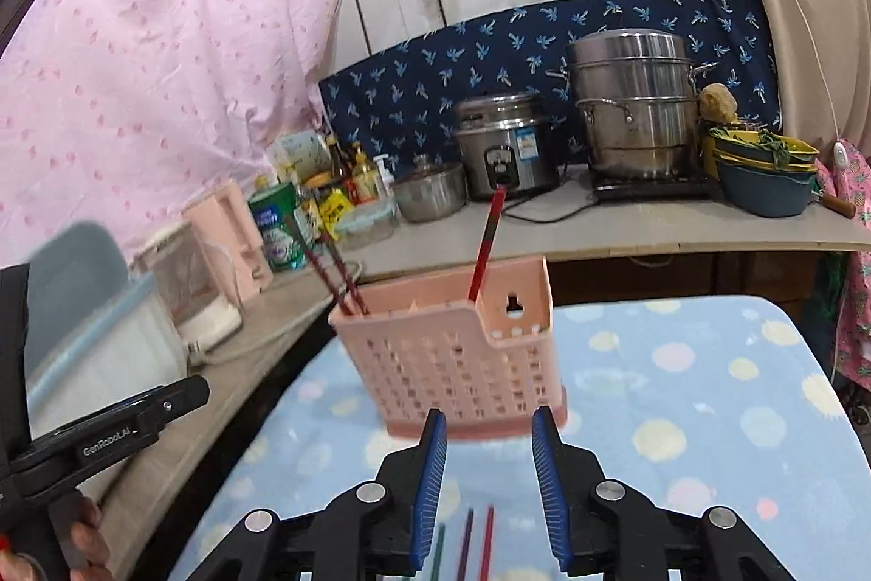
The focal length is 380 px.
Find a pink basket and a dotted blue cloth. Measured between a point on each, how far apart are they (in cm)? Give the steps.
Pink basket: at (481, 362), depth ≈ 30.2 cm
Dotted blue cloth: at (704, 403), depth ≈ 30.9 cm
Difference across the image ≈ 21.3 cm
Depth difference = 30.9 - 30.2 = 0.7 cm
Total distance = √(difference across the image² + depth difference²) = √(21.3² + 0.7²) = 21.3 cm
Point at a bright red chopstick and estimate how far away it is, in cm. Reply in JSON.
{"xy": [487, 538], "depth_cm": 25.8}
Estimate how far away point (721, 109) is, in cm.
63.4
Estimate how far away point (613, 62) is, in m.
0.56
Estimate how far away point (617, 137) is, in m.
0.65
